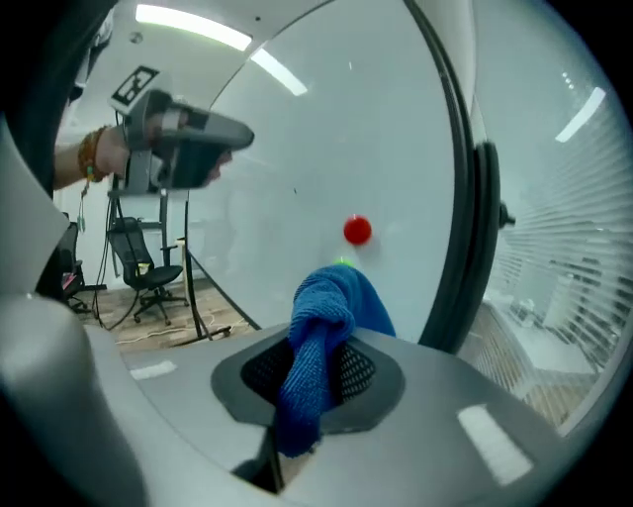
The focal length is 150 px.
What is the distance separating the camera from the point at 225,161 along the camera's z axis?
0.161 m

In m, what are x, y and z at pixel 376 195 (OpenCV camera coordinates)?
(0.072, -0.068, 0.165)

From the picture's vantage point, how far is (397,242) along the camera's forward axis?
0.155 meters

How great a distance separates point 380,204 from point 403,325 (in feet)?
0.479

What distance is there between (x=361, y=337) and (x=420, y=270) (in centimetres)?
11.1

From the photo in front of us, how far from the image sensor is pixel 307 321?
76mm

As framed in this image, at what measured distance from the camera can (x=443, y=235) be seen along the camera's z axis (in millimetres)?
127

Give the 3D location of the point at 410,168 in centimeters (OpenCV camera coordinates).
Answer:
(11.0, -9.7, 14.2)

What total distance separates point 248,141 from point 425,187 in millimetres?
209

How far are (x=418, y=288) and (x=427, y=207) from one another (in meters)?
0.089

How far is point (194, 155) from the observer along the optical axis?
122 mm

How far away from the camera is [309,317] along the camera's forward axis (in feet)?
0.246

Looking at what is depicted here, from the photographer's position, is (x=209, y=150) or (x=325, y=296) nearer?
(x=325, y=296)

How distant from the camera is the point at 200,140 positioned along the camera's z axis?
11.0 centimetres

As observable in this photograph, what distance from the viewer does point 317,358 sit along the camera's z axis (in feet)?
0.213

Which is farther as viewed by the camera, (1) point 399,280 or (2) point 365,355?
(1) point 399,280

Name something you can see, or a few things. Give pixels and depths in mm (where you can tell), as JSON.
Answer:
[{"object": "cloth", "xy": [324, 327], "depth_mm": 77}, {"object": "red magnet", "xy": [358, 230]}]
